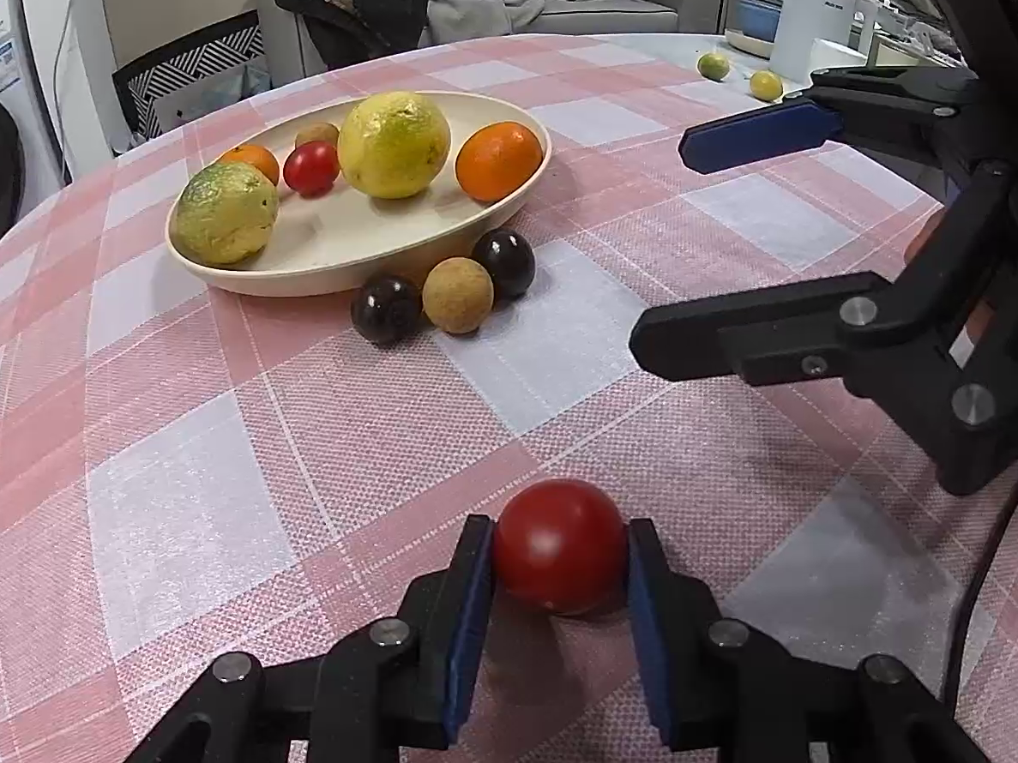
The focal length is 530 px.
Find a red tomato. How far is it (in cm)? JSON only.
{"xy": [561, 532], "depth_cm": 10.8}
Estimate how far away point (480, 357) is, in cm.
17.7
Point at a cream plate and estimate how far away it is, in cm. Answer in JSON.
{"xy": [341, 238], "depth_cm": 21.7}
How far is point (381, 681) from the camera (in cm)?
6.6
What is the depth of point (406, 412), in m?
0.161
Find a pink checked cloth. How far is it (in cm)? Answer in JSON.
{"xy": [189, 474], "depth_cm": 14.0}
